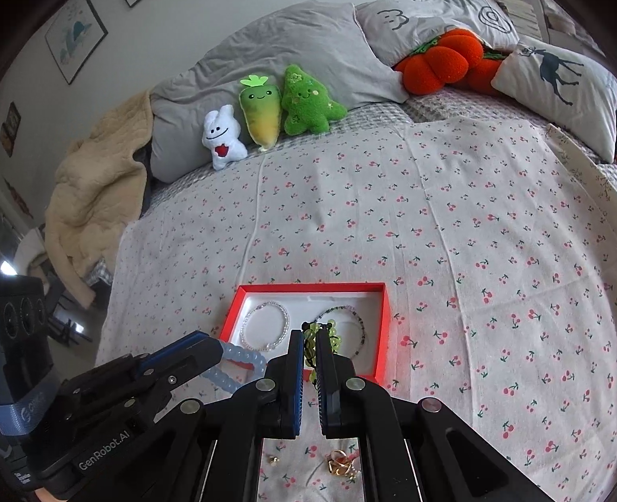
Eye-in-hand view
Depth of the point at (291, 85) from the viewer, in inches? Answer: About 20.5 in.
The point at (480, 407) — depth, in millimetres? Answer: 152 mm, roughly.
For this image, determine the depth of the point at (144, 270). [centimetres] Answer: Close to 54.0 cm.
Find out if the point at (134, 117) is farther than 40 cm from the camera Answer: yes
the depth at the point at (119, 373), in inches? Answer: Estimated at 4.3 in.
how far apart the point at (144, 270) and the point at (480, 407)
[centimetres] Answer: Somewhere around 71.9 cm.
